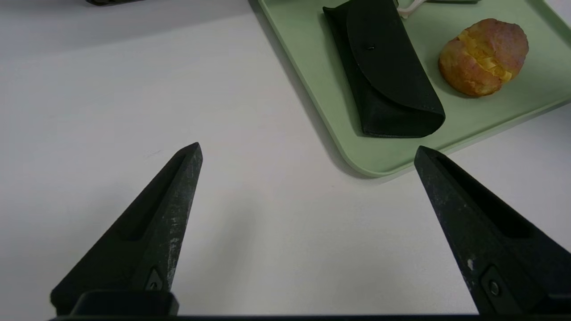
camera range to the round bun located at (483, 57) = 277 millimetres
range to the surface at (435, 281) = 230 millimetres
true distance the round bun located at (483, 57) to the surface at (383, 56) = 102 millimetres
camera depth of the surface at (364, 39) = 275 millimetres
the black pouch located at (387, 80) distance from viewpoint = 258 millimetres
